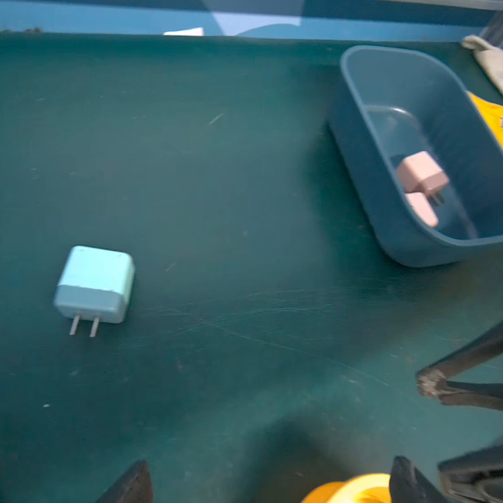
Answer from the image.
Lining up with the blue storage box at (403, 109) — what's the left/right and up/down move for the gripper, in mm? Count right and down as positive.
170, -103
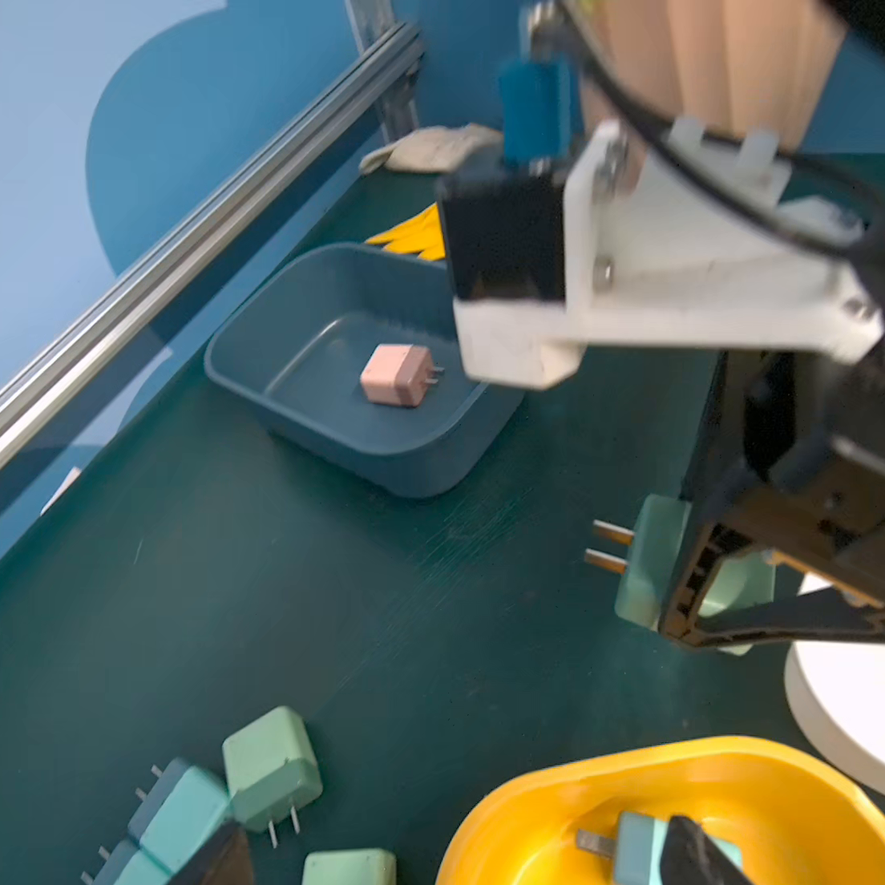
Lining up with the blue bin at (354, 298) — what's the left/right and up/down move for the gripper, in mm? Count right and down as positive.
-89, -32
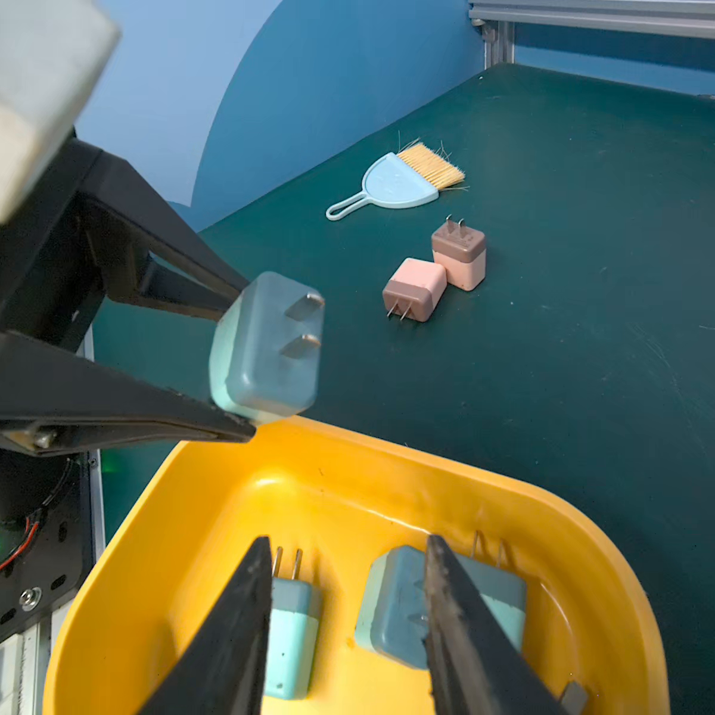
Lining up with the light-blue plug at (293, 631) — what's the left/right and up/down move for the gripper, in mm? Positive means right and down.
-24, 126
